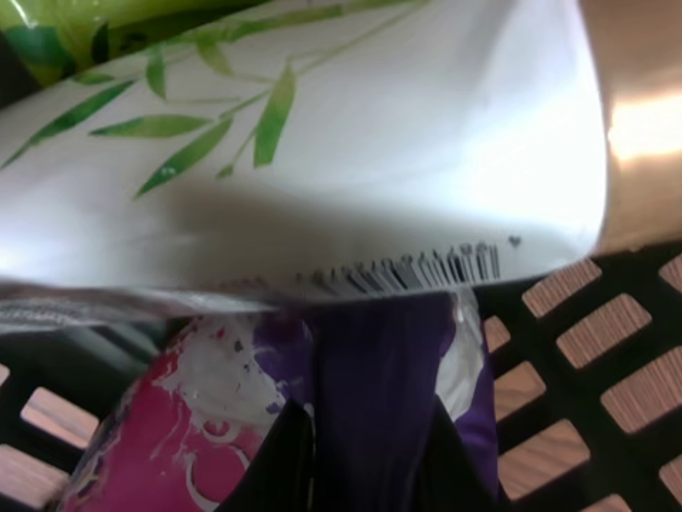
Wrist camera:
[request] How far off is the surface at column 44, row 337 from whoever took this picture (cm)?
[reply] 17.0 centimetres
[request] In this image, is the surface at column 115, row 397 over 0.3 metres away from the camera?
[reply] No
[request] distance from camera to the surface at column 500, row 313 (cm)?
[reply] 16.5 centimetres
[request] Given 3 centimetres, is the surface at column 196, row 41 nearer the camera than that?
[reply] No
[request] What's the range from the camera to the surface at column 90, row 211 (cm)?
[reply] 6.2 centimetres
